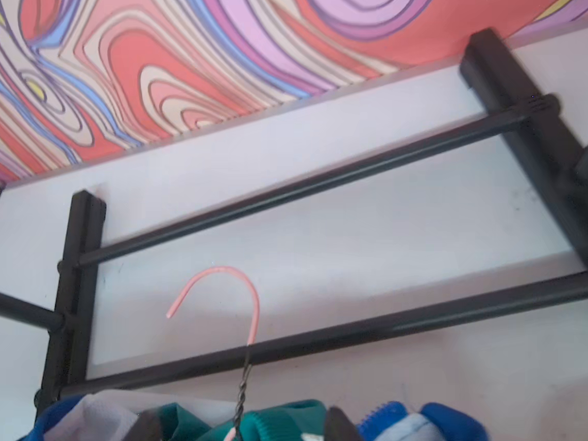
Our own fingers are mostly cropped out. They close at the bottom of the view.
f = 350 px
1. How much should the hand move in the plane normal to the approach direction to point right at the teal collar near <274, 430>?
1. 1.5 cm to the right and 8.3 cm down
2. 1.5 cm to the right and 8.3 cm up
1
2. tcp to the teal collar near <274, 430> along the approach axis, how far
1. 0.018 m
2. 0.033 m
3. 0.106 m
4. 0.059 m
4
